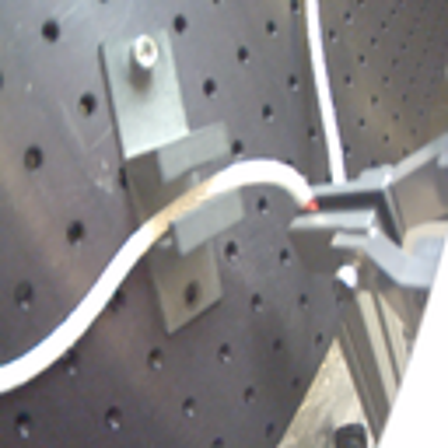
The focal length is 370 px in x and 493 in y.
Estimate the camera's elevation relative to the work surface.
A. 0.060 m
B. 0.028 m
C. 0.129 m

C

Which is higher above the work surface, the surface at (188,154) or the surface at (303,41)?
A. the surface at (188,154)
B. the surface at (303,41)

A

